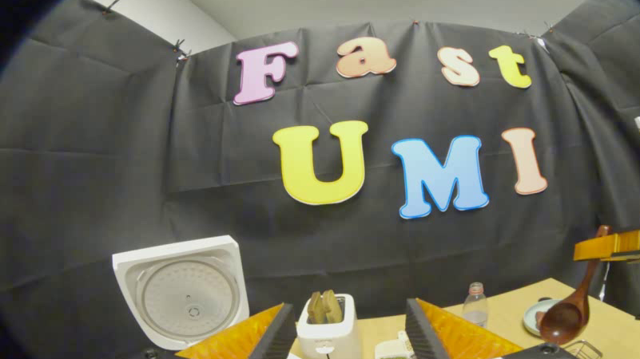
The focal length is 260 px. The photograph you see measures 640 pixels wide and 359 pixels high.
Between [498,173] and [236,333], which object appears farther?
[498,173]

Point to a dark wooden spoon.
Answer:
(573, 304)

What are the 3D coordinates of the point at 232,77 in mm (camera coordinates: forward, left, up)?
(1024, 403, 525)

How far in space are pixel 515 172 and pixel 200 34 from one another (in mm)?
2671

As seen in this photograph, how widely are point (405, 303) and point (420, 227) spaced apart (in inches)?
13.61

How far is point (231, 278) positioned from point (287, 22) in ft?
9.255

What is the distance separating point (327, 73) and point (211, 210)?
0.783 meters

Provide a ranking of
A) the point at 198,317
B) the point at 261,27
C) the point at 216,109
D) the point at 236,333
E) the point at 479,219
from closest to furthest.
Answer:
the point at 236,333
the point at 198,317
the point at 479,219
the point at 216,109
the point at 261,27

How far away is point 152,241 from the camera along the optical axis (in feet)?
2.719

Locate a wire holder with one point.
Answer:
(585, 350)

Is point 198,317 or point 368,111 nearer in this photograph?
point 198,317

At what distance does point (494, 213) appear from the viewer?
0.806 meters

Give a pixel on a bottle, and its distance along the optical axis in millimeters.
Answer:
[475, 304], 433 millimeters

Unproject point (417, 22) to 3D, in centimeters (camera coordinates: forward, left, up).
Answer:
(94.3, -43.7, 87.9)

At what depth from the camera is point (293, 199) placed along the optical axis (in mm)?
922

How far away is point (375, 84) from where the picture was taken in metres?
0.937

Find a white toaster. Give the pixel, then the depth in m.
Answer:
(329, 336), 0.451 m

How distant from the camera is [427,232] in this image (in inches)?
33.23

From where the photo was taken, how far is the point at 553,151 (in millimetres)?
769

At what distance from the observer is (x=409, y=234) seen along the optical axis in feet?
2.802

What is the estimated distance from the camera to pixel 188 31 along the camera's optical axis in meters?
1.682
